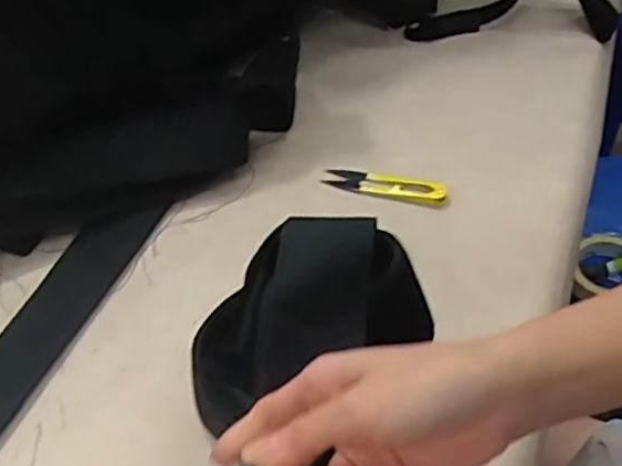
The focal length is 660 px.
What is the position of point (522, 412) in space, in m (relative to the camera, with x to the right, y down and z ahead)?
(0.091, 0.077, 0.275)

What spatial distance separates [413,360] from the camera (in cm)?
27.8

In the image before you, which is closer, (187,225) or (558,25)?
(187,225)

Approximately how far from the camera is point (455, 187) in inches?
20.96

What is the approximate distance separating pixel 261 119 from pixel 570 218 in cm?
27.5

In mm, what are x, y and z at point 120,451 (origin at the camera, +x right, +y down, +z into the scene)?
(-116, 134, 410)

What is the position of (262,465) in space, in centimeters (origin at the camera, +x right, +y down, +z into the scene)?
(-2.1, 10.3, 29.1)

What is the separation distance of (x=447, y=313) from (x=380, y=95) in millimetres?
257

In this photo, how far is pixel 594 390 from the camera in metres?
0.287

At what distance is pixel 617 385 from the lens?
0.291m

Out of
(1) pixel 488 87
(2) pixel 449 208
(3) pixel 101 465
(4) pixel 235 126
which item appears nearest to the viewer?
(3) pixel 101 465

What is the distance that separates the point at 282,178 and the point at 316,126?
7.2 cm

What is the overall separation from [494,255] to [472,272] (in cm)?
2.5

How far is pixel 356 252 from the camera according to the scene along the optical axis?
0.346 meters

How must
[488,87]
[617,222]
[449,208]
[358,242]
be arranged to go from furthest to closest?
[617,222] > [488,87] > [449,208] > [358,242]

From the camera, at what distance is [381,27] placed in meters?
0.709

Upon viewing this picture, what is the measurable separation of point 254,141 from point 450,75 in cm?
21.1

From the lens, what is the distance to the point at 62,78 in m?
0.567

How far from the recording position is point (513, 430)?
278 mm

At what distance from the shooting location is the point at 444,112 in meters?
0.603

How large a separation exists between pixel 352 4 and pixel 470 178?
11.37 inches

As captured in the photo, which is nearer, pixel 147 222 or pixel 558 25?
pixel 147 222

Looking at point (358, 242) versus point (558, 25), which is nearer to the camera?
point (358, 242)
